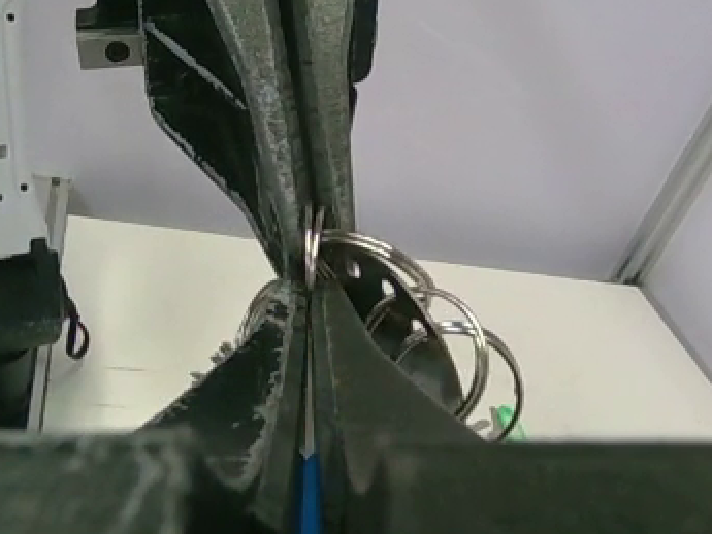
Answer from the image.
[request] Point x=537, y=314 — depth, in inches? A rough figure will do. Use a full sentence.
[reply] Point x=537, y=314 appears at a camera distance of 36 in.
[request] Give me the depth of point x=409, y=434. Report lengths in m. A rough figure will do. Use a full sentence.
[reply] The camera is separated from point x=409, y=434 by 0.08 m.
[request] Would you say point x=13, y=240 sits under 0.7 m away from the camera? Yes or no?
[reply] yes
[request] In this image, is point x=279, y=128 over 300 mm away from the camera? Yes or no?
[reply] no
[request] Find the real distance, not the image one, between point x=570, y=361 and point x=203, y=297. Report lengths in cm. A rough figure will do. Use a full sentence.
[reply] The straight-line distance between point x=570, y=361 and point x=203, y=297 is 39 cm.
